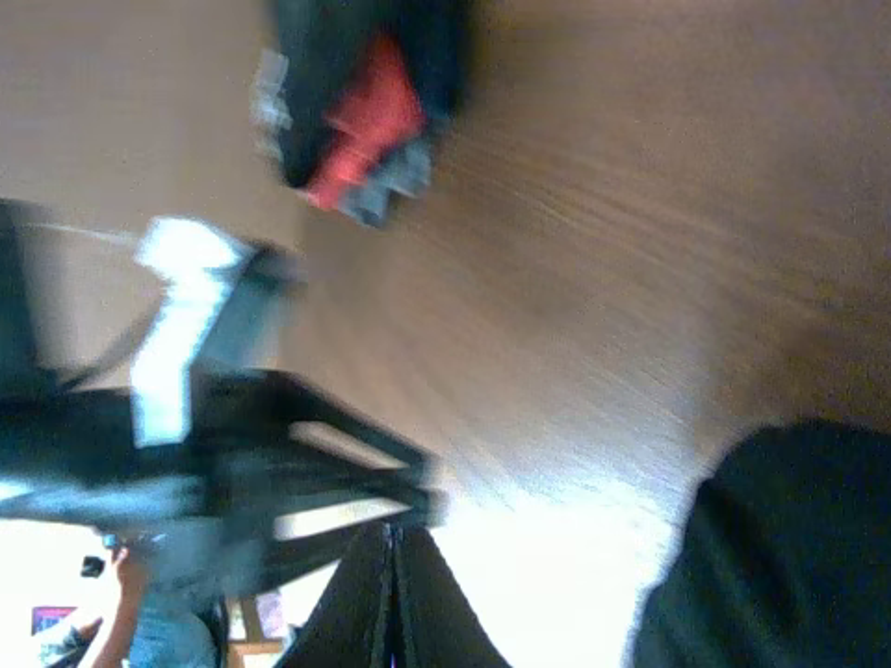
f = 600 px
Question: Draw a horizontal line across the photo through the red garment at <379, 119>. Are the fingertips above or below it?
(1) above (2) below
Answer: 2

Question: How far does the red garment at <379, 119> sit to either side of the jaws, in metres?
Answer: left by 0.012 m

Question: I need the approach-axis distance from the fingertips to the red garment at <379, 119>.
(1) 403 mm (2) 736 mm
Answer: 1

